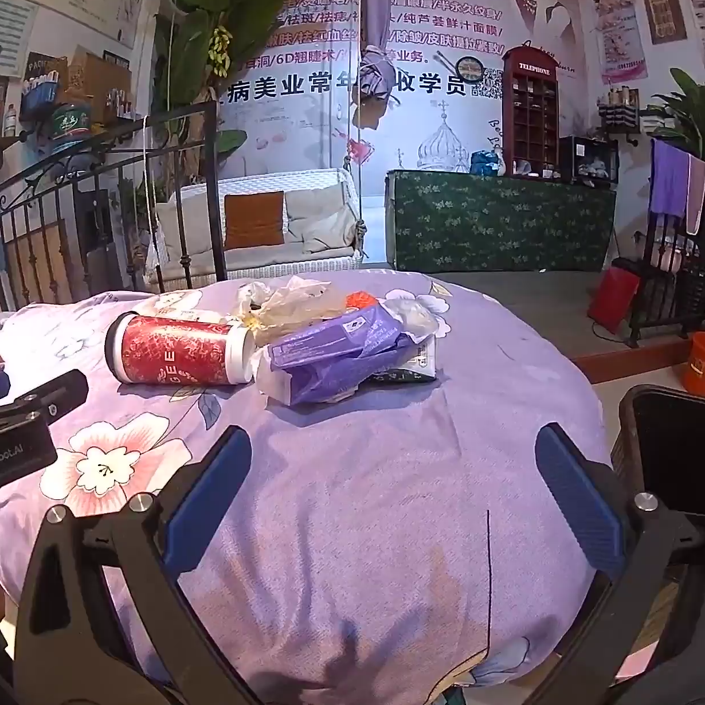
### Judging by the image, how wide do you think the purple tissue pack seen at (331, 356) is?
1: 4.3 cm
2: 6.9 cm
2

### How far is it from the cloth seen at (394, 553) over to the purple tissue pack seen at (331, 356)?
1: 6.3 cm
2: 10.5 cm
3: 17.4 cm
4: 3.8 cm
3

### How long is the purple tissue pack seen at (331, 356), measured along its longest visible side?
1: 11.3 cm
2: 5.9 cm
1

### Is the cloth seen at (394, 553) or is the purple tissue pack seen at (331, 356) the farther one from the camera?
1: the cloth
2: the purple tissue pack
2

